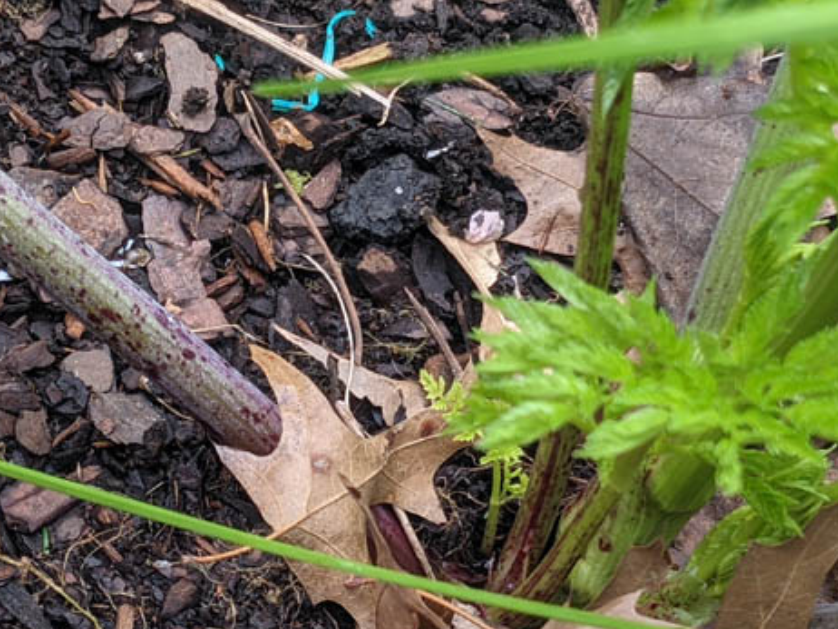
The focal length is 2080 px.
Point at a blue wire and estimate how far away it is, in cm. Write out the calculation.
Position in the image: (327, 58)
Opposite edges: (289, 111), (356, 11)
Apparent size = sqrt((356 - 289)^2 + (111 - 11)^2) = 120 px
Physical size: about 4.0 cm
Depth = focal length * physical size / apparent size = 2080 * 4.0 / 120 = 69.3 cm
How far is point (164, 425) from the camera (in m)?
0.633
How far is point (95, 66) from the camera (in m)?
0.690
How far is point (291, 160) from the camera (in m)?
0.689
